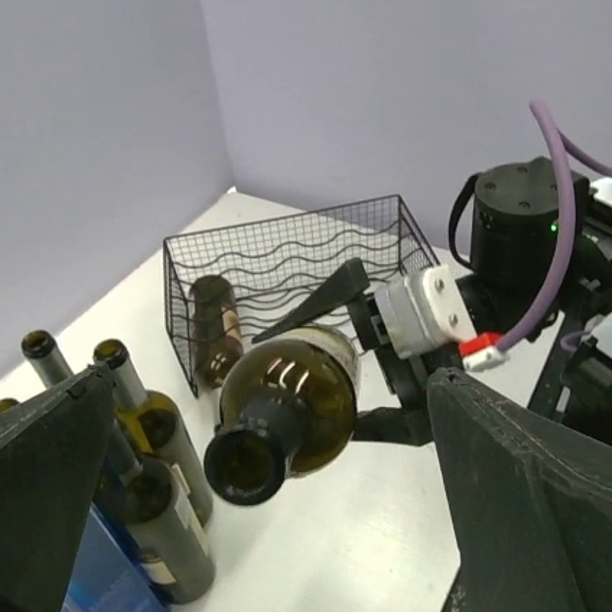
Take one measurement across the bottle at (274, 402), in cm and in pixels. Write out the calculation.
Real size ≈ 6.8 cm
Endpoints: (246, 355), (314, 470)
Size in the image = sqrt((314 - 246)^2 + (470 - 355)^2) = 134 px
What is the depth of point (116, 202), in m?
0.97
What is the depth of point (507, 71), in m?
0.79
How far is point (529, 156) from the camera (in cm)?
84.7
